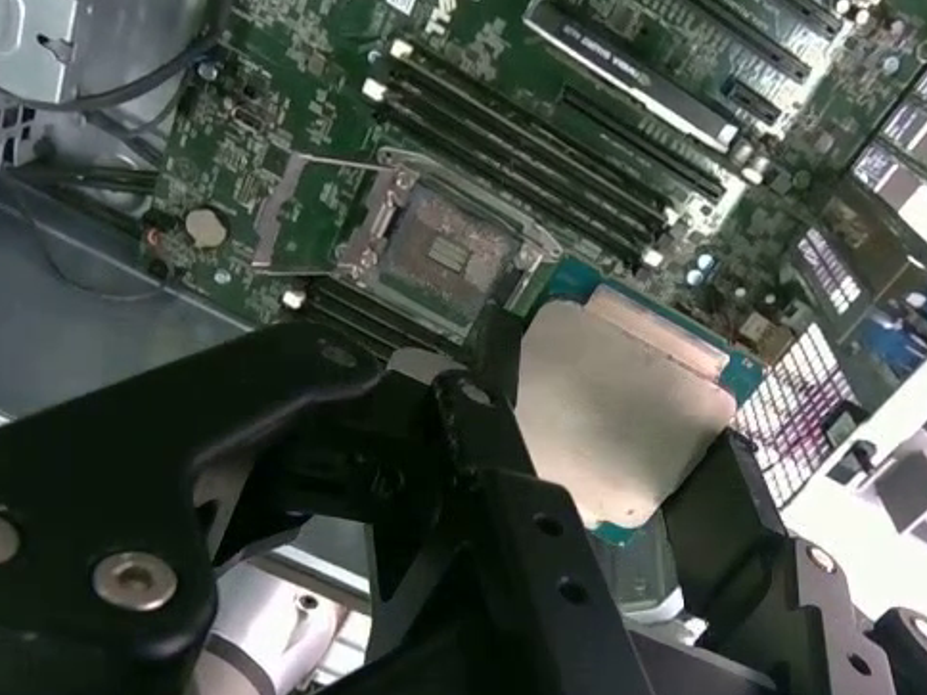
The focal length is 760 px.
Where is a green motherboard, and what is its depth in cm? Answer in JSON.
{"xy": [414, 150], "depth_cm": 36.2}
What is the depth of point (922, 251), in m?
0.269
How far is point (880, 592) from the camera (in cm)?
52.6
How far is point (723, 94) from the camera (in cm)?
33.9
